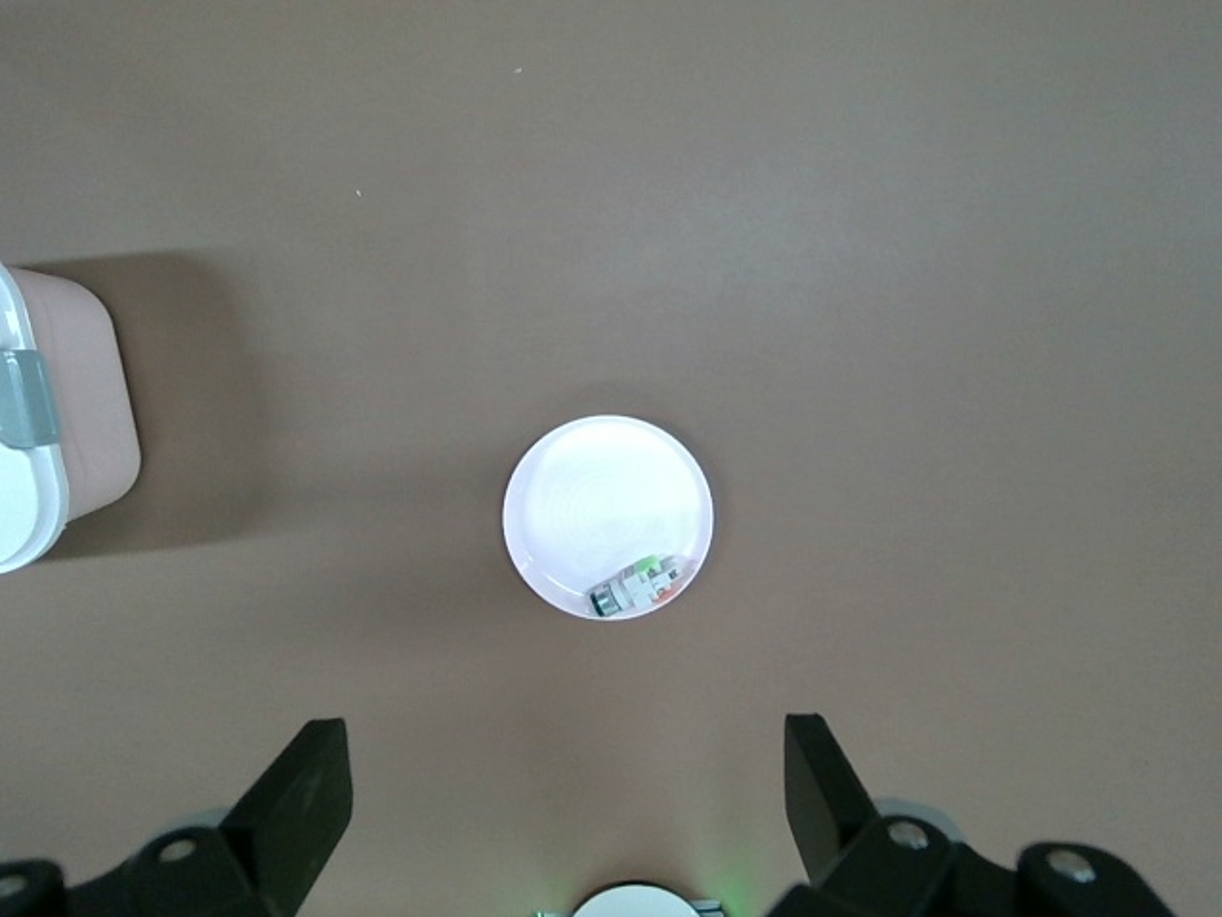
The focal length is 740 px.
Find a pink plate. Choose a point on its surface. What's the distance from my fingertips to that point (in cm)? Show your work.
Where the fingertips would meet: at (566, 730), depth ≈ 16.4 cm
Pink plate: at (590, 501), depth ≈ 66.0 cm
Ahead = object depth − fingertip depth = 66.0 − 16.4 = 49.6 cm
Right of the fingertips ≈ -1.1 cm
Down from the fingertips ≈ -2.4 cm
Total distance = √(ahead² + right² + down²) = √(49.6² + (-1.1)² + (-2.4)²) = 49.7 cm
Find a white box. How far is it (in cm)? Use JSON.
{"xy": [37, 440], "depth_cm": 49.7}
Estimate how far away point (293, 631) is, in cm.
68.3
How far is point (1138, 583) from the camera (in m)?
0.675
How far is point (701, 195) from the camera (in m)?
0.620
